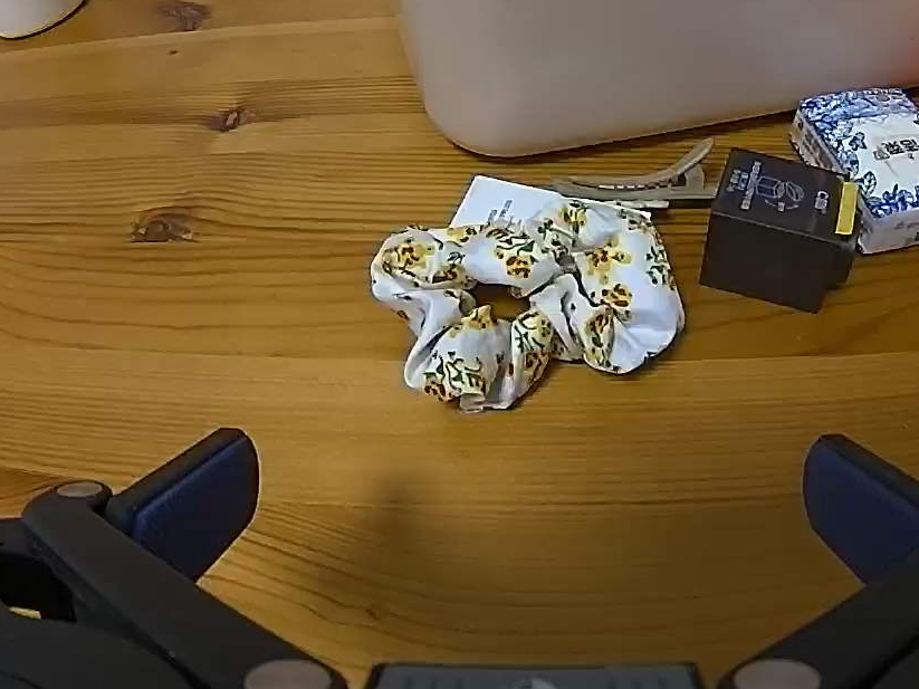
Q: Which of the two gets the larger horizontal pixel coordinate, the floral scrunchie or the blue-and-white packet at (891, 171)?
(A) the blue-and-white packet
(B) the floral scrunchie
A: A
Q: Nudge the blue-and-white packet at (891, 171) a little rightward in the picture: are the floral scrunchie and the blue-and-white packet at (891, 171) then closer together or further apart?
(A) further apart
(B) closer together
A: A
Q: With y growing downward, would a filter keeping objects whose y is smaller than the y of the blue-and-white packet at (891, 171) keep the floral scrunchie?
(A) yes
(B) no
A: B
